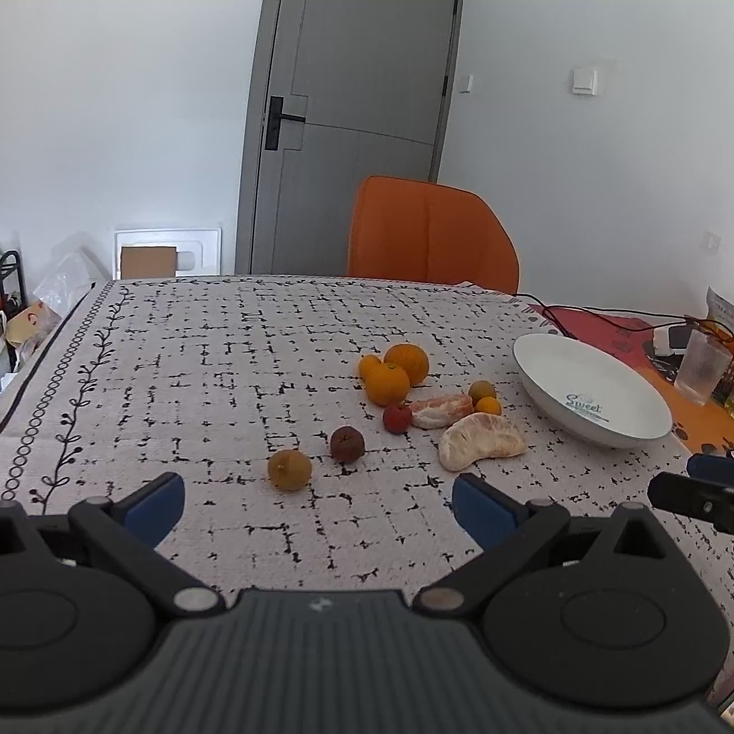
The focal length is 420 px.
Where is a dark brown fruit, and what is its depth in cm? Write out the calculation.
Pixel: (347, 444)
Edge pixels: (347, 426), (347, 463)
Apparent size = 463 - 426 = 37 px
Real size ≈ 2.6 cm
Depth = focal length × real size / apparent size = 420 × 2.6 / 37 = 29.5 cm
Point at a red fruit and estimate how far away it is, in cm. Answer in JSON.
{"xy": [397, 416], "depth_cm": 32.5}
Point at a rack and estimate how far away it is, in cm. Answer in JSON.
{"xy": [8, 266], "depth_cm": 139.7}
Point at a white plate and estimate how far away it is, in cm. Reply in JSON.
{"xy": [592, 393], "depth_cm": 41.6}
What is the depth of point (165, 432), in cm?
29.2
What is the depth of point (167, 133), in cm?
140.5
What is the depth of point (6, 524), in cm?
7.1
